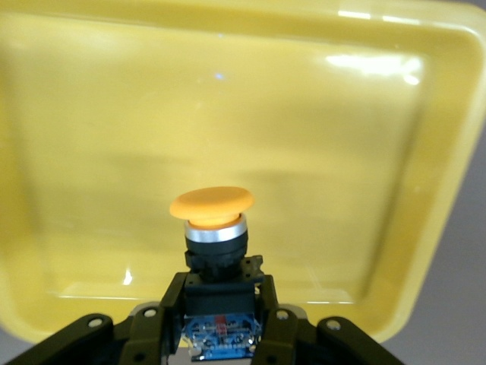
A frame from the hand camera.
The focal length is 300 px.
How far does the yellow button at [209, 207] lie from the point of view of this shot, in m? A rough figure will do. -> It's roughly 0.13m from the lens.
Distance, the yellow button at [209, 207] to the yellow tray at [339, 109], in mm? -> Approximately 129mm.
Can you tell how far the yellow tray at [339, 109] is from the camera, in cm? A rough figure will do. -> Depth: 21cm.
